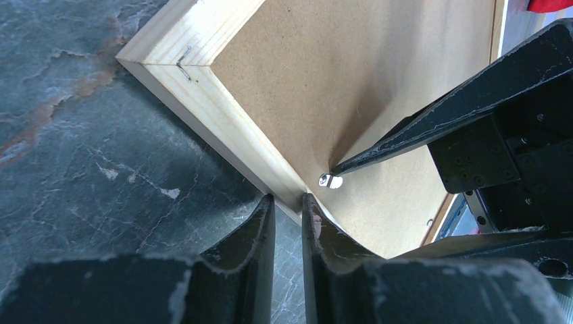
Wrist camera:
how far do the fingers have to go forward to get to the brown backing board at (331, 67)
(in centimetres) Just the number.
5.2
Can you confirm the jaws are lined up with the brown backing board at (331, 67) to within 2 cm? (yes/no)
No
